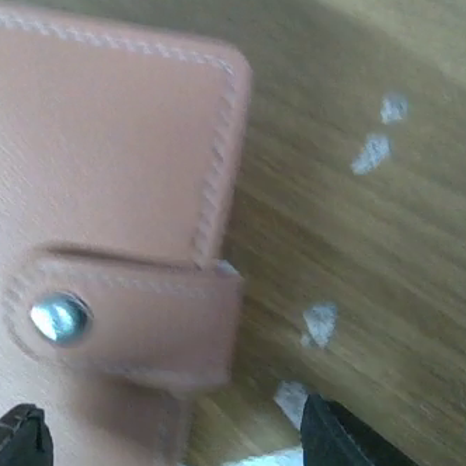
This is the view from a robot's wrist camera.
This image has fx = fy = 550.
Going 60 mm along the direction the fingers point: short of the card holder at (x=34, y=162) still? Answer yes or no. no
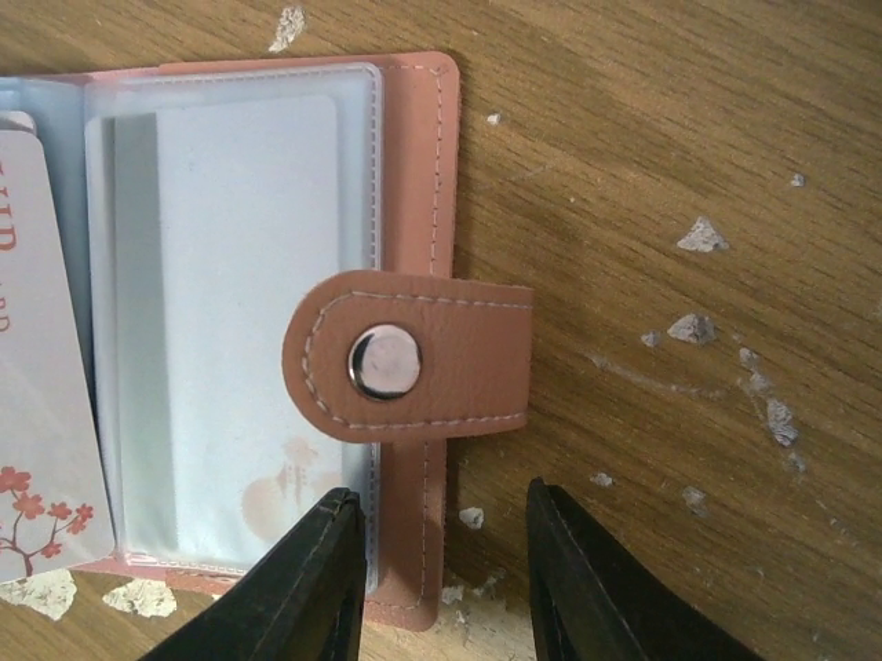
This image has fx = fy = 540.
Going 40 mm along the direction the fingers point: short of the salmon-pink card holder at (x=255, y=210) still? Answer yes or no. no
